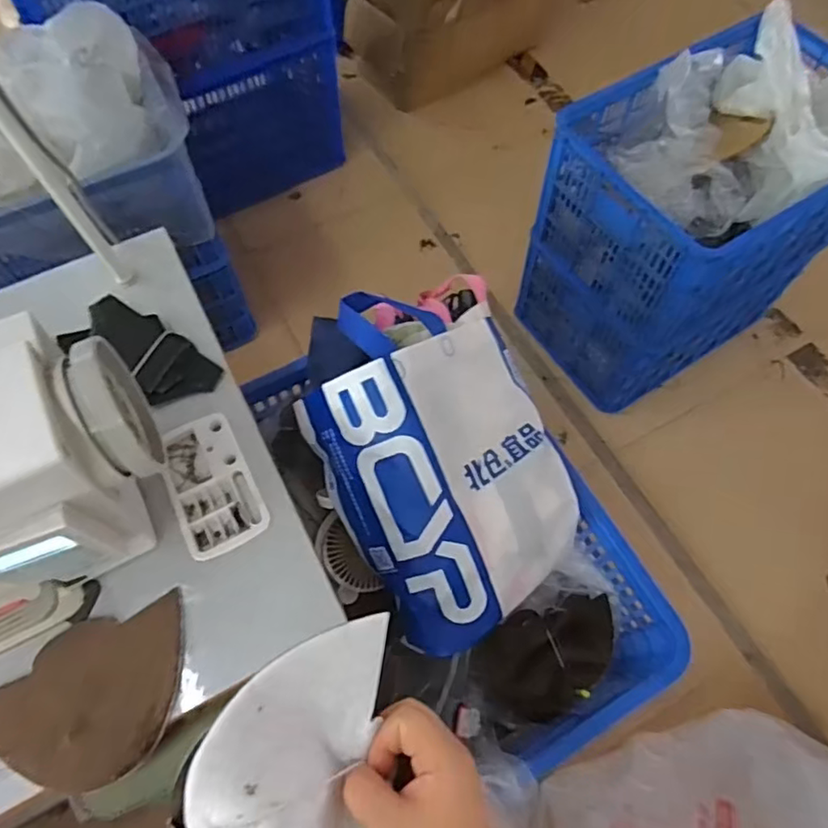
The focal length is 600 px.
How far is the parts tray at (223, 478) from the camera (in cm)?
61.5
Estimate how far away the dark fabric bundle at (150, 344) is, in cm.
64.8
